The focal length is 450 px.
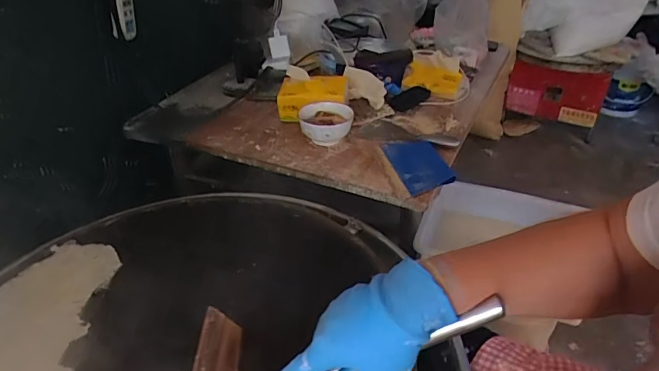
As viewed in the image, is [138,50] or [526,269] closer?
[526,269]

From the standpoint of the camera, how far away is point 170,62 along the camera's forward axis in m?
1.45

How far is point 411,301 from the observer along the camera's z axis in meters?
0.33

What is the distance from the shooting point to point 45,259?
0.67 m

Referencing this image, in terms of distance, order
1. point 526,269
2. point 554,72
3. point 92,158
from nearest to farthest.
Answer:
1. point 526,269
2. point 92,158
3. point 554,72

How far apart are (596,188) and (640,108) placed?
48.9cm

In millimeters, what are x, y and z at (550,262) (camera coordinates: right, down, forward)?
(175, 61, 357)

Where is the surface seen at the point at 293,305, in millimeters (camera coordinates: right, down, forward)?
(-55, 184, 688)

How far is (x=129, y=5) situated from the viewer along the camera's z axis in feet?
3.93

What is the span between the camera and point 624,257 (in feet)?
1.15

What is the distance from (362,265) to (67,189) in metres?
0.80

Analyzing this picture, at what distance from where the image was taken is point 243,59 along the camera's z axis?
1445 millimetres

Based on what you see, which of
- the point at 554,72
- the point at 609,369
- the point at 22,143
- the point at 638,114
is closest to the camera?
the point at 609,369

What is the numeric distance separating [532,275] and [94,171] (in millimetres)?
1118

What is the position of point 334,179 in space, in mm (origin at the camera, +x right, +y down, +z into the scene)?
(10, -11, 874)

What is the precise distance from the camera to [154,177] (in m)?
1.37

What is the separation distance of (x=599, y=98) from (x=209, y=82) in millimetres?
1490

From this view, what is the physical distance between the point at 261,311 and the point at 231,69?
1.00m

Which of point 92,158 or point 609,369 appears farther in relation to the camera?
point 92,158

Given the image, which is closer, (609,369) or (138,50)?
(609,369)

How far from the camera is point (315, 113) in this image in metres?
1.02

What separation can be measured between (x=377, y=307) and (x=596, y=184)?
1.86 m

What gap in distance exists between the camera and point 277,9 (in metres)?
1.55
